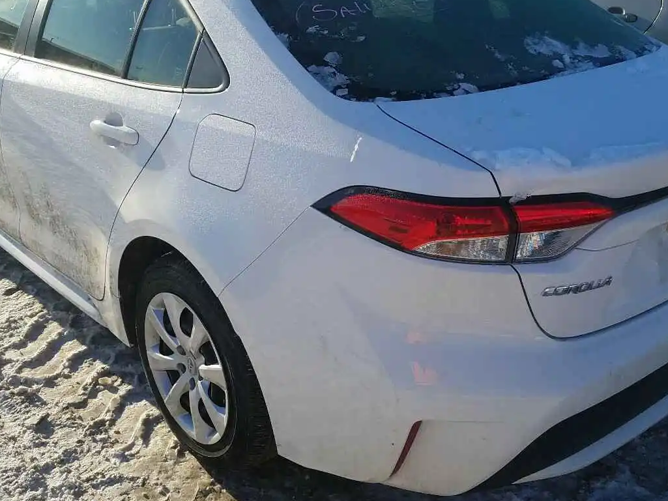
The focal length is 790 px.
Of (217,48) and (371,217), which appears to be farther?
(217,48)

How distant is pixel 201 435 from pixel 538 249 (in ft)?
4.13

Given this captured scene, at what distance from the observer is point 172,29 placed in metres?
2.44

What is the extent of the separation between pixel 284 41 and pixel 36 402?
1628 millimetres

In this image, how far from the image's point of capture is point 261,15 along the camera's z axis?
2238 millimetres

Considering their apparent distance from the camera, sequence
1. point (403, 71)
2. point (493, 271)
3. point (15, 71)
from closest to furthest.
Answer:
point (493, 271) → point (403, 71) → point (15, 71)

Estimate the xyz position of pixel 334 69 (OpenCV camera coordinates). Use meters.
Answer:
(0.00, -0.48, 2.10)

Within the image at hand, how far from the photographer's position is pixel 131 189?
243 centimetres

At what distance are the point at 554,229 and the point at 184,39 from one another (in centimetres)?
128

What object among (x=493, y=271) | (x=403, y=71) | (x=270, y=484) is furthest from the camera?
(x=270, y=484)

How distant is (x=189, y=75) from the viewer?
7.65ft

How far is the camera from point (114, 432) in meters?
2.74

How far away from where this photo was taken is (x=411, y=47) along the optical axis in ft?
7.38

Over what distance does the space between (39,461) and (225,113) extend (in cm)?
132

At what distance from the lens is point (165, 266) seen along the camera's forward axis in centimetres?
238

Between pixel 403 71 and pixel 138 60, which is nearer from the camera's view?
pixel 403 71

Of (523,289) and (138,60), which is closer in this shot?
(523,289)

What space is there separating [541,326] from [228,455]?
1071 millimetres

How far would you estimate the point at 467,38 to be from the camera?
2364mm

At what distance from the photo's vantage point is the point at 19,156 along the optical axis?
10.1ft

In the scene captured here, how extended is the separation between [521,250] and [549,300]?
0.45ft

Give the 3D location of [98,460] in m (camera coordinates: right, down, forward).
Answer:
(-0.77, 0.69, 2.60)

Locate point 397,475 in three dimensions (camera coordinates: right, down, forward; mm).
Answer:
(161, 573, 2015)
